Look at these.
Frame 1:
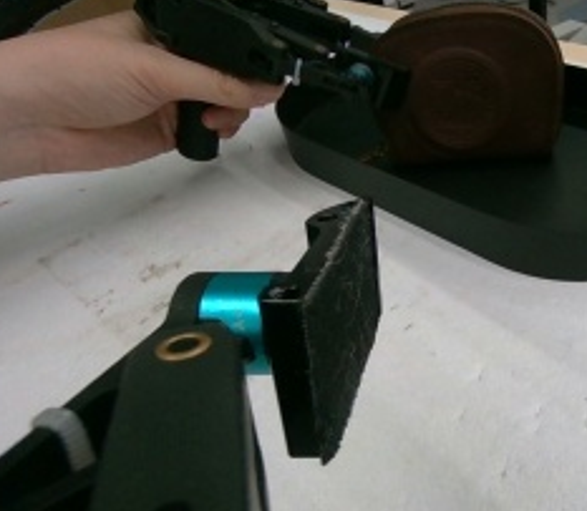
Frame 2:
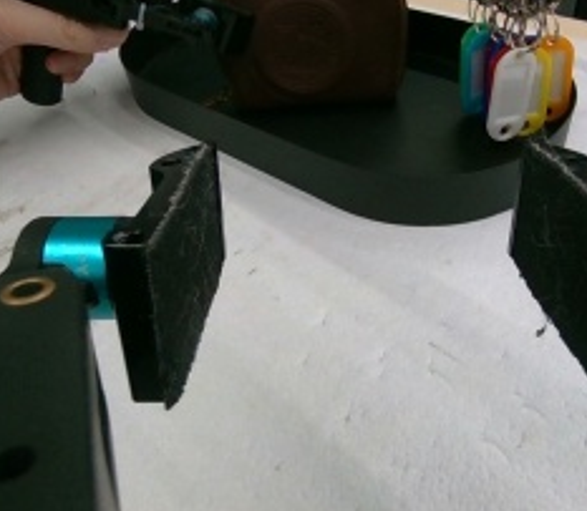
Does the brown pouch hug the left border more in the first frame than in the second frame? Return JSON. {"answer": "no"}
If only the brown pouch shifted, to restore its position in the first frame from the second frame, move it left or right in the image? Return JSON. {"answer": "right"}
